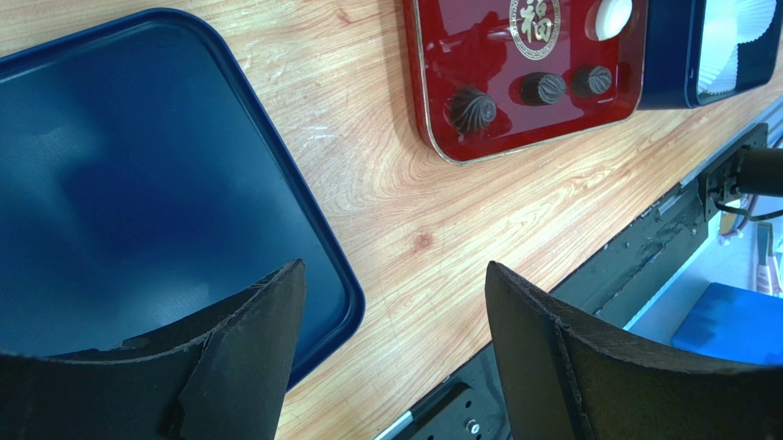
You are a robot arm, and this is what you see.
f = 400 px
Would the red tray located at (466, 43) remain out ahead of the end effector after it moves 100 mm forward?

yes

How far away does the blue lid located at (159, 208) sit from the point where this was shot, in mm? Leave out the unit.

178

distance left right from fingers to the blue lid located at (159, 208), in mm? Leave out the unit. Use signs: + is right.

-107

